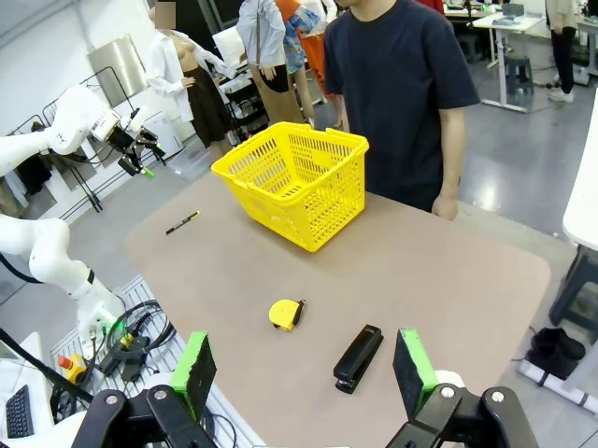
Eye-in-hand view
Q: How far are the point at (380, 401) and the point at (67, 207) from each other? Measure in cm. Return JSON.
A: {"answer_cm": 469.6}
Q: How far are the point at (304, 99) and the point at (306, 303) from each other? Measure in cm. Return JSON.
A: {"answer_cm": 254.5}
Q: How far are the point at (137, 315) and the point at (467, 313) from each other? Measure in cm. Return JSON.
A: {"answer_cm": 95.9}
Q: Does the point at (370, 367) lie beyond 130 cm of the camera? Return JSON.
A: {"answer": false}
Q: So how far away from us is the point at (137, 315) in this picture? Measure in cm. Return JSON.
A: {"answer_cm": 100.3}
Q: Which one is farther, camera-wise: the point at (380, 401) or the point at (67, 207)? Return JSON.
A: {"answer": "point at (67, 207)"}
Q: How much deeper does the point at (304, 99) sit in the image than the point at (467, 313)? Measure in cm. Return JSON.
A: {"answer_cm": 231.0}
